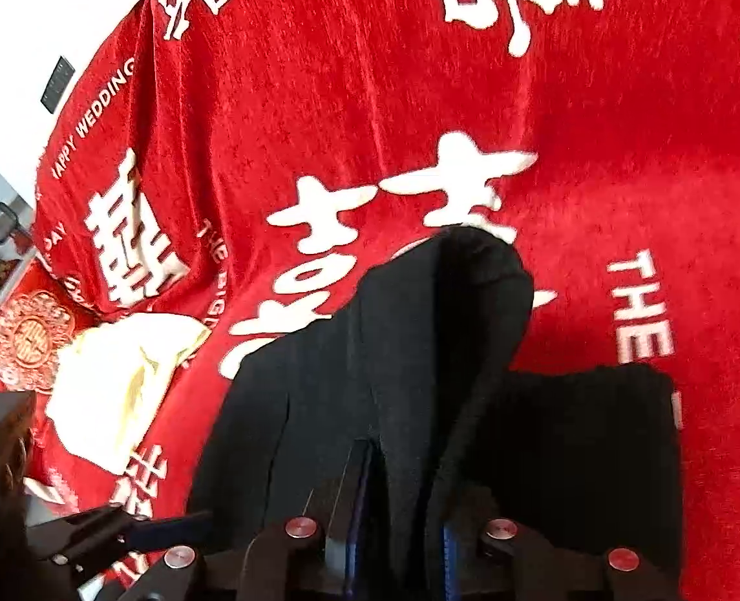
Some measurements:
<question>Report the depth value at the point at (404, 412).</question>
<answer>10.3 centimetres</answer>
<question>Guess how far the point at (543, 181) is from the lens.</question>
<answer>35.2 centimetres</answer>
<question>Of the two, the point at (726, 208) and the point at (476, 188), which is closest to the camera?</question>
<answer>The point at (726, 208)</answer>
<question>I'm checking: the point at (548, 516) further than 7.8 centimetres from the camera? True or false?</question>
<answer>True</answer>
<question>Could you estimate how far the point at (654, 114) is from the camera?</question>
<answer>27.7 centimetres</answer>
